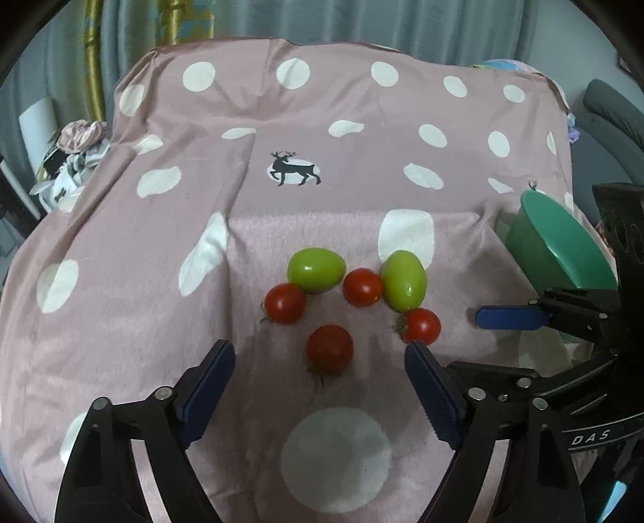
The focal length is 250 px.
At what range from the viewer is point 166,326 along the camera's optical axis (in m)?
0.156

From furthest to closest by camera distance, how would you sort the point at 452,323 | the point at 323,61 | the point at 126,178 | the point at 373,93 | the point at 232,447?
the point at 373,93 → the point at 323,61 → the point at 126,178 → the point at 452,323 → the point at 232,447

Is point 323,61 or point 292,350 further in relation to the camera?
point 323,61

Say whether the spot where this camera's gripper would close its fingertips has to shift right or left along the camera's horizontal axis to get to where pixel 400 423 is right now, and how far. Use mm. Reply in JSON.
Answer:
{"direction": "right", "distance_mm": 52}

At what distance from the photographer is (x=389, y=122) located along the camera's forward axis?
42.5 centimetres

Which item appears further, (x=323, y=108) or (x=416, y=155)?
(x=323, y=108)

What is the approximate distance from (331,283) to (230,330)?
0.078m

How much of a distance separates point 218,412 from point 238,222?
0.471 ft

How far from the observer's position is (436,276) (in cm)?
21.5

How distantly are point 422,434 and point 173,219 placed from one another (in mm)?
291

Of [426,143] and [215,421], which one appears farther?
[426,143]

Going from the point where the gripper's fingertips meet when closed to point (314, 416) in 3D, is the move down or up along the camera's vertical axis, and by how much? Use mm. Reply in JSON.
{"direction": "down", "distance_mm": 51}

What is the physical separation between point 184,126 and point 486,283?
0.536 metres

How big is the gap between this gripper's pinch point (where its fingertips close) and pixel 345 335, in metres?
0.025

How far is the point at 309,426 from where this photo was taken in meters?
0.129

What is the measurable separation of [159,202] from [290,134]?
26.0 cm

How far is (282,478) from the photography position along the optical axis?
10.5 cm

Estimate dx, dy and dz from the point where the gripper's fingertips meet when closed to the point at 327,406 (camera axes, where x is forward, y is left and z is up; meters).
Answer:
(0.008, -0.005, -0.046)

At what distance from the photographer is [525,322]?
0.132 m

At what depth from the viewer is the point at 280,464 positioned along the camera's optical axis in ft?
0.364

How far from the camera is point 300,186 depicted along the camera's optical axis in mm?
274

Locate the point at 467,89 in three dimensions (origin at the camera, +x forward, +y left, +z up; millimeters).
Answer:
(409, -371, 467)

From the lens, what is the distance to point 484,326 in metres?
0.159

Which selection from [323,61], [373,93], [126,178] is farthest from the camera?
[373,93]

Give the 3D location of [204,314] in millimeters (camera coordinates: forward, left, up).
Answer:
(137, 70, -24)

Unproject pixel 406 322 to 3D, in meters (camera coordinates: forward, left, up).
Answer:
(0.163, -0.060, -0.033)

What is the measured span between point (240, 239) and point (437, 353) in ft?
0.580
